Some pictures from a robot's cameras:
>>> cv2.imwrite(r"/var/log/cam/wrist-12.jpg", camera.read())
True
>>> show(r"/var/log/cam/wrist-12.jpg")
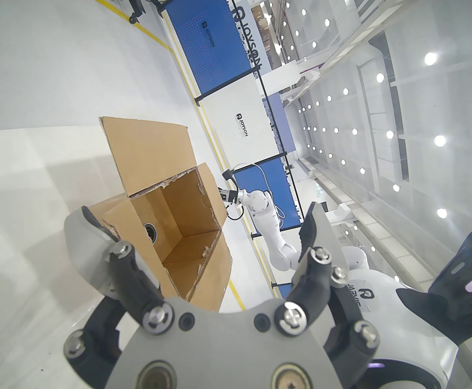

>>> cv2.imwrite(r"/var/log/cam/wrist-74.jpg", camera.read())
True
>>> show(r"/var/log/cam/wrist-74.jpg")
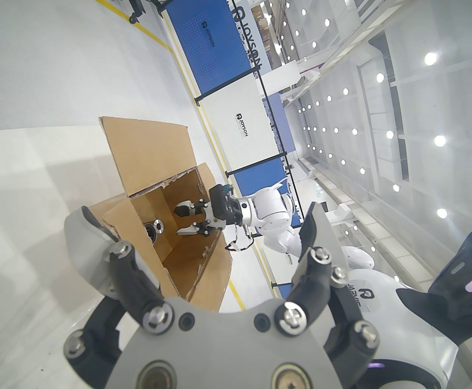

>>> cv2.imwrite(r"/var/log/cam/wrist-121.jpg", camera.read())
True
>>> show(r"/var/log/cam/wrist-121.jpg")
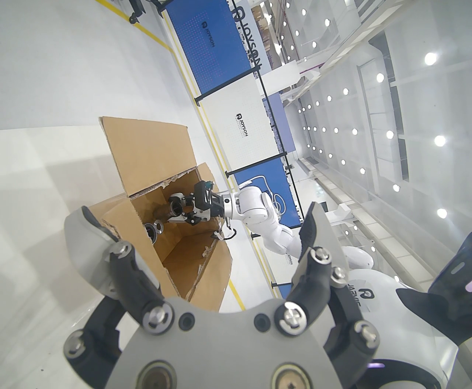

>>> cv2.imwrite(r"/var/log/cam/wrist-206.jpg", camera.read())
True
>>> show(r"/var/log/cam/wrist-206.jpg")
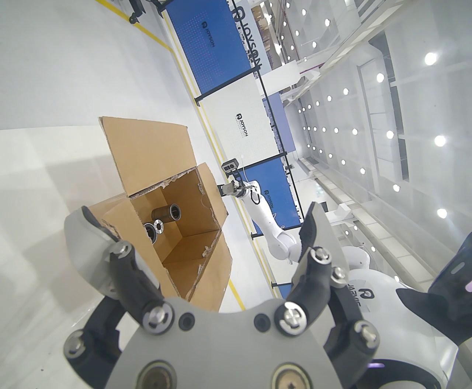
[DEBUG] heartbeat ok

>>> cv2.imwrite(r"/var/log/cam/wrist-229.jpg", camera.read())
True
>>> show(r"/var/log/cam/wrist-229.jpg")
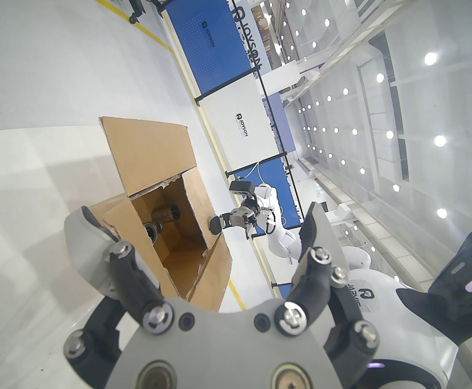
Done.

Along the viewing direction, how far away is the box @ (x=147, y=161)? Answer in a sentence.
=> The estimated depth of the box @ (x=147, y=161) from the camera is 0.32 meters.
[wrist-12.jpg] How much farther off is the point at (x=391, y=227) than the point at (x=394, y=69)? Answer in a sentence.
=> Relative to the camera, the point at (x=391, y=227) is deeper than the point at (x=394, y=69) by 1.50 meters.
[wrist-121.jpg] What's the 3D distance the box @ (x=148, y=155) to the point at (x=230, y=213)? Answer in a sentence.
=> The vector from the box @ (x=148, y=155) to the point at (x=230, y=213) has a length of 0.26 meters.
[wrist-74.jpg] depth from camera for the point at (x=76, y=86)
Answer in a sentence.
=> Relative to the camera, the point at (x=76, y=86) sits at a depth of 1.06 meters.
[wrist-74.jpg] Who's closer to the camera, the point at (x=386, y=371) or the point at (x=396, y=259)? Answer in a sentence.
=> Comparing how far the point at (x=386, y=371) and the point at (x=396, y=259) are from the camera, the nearer is the point at (x=386, y=371).
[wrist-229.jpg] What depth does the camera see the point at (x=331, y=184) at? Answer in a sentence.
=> The range from the camera to the point at (x=331, y=184) is 7.08 meters.
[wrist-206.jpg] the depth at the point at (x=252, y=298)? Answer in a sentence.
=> The z-distance from the camera to the point at (x=252, y=298) is 3.01 meters.
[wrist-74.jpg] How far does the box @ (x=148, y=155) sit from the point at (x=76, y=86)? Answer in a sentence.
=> The Euclidean distance from the point at (x=76, y=86) to the box @ (x=148, y=155) measures 1.27 meters.
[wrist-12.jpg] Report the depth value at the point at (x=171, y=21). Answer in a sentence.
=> By my estimate, the point at (x=171, y=21) is 2.62 meters from the camera.
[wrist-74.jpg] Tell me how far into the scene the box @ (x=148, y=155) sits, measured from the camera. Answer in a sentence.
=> The range from the camera to the box @ (x=148, y=155) is 0.33 meters.
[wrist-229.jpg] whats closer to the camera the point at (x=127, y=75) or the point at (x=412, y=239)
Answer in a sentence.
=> Of the point at (x=127, y=75) and the point at (x=412, y=239), the lower depth value goes to the point at (x=127, y=75).
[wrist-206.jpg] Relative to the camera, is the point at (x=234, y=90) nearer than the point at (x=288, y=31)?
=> Yes
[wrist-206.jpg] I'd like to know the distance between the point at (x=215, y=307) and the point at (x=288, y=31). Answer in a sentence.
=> The point at (x=215, y=307) and the point at (x=288, y=31) sit about 8.85 meters from each other.
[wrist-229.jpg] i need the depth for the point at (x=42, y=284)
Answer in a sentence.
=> The range from the camera to the point at (x=42, y=284) is 0.25 meters.
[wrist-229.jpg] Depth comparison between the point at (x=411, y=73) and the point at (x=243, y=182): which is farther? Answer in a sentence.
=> Of the two, the point at (x=411, y=73) and the point at (x=243, y=182), the farther is the point at (x=411, y=73).
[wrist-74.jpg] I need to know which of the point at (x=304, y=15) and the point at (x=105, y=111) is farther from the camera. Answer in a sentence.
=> In terms of distance to the camera, between the point at (x=304, y=15) and the point at (x=105, y=111) the larger belongs to the point at (x=304, y=15).
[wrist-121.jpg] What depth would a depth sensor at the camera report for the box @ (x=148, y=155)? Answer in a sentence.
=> In camera coordinates, the box @ (x=148, y=155) has a depth of 0.33 meters.
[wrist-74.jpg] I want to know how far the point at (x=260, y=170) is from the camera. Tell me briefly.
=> The point at (x=260, y=170) is at a depth of 3.23 meters.
